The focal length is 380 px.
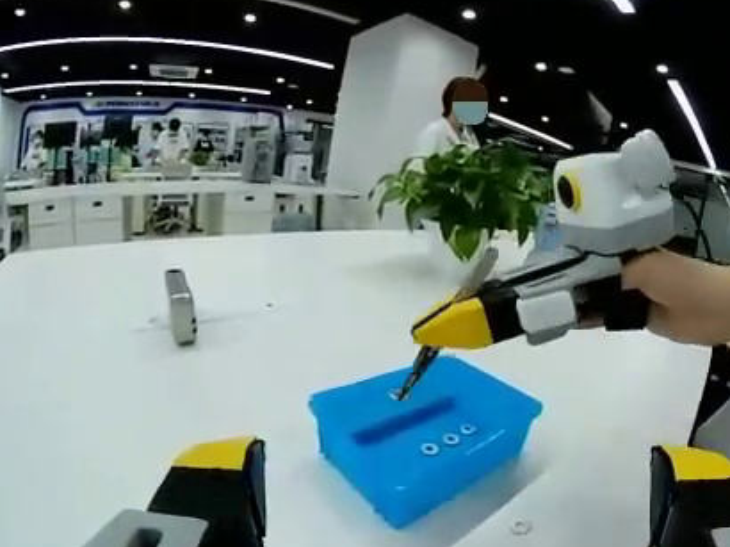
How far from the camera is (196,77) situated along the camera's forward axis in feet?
16.208

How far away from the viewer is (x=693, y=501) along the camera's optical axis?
0.048m

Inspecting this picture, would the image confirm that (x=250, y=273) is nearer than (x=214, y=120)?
Yes

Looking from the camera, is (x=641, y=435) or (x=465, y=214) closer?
(x=641, y=435)

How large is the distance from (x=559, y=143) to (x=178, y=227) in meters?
4.978

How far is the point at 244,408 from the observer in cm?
34.9

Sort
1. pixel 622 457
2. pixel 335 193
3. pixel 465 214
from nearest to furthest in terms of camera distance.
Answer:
pixel 622 457 < pixel 465 214 < pixel 335 193

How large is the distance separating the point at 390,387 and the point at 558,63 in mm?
4172

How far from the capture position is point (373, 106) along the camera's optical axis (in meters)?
3.143

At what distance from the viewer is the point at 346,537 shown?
21.5cm

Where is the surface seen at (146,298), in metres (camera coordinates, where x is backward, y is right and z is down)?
(-0.574, -0.385, 0.043)

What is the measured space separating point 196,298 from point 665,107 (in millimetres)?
5136

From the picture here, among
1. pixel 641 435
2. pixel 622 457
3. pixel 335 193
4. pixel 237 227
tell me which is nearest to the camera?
pixel 622 457

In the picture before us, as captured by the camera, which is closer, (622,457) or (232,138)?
(622,457)

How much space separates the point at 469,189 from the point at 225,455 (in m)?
0.707

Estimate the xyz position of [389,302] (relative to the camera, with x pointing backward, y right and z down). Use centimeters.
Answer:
(-67.0, 4.3, 5.1)

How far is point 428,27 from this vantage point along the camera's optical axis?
111.47 inches

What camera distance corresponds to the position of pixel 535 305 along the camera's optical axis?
19.4 cm

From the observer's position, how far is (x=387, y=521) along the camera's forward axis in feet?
0.737

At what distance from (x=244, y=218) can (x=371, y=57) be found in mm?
1927

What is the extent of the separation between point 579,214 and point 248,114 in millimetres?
6107

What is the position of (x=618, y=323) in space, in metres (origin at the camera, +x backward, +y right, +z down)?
(-0.214, 0.172, 0.037)

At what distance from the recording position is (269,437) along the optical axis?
1.026 feet
